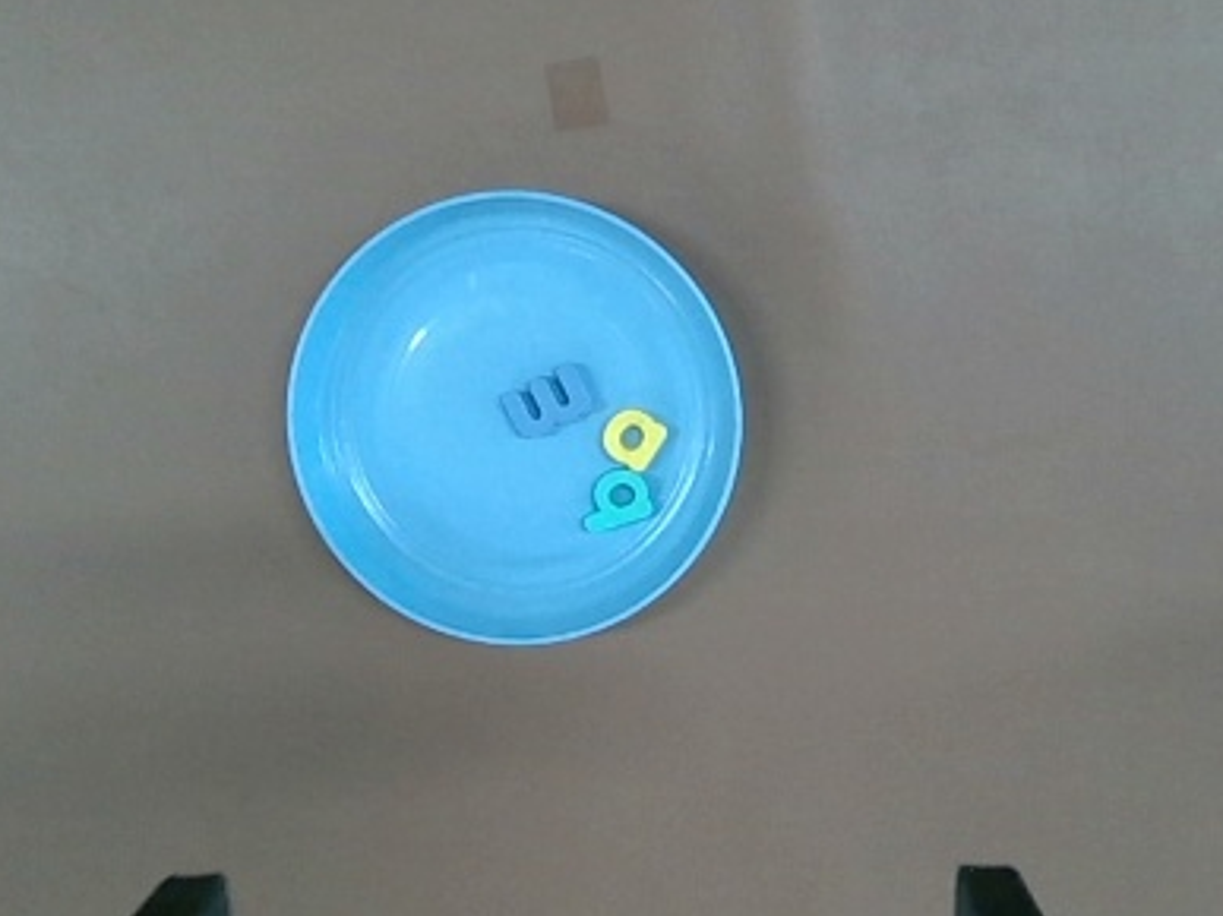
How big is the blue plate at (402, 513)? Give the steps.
Physical size ≈ 19.9 cm
Edges: (312, 316), (722, 521)
Size in the image = √((722 − 312)² + (521 − 316)²) = 458 px
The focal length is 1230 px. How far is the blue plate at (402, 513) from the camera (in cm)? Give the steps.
Distance = focal length × physical size / size in the image = 1230 × 19.9 / 458 = 53.4 cm
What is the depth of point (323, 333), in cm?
53.2
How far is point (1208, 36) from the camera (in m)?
0.533
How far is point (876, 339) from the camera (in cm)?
55.1
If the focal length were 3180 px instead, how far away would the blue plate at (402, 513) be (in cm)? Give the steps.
Distance = focal length × physical size / size in the image = 3180 × 19.9 / 458 = 138.2 cm
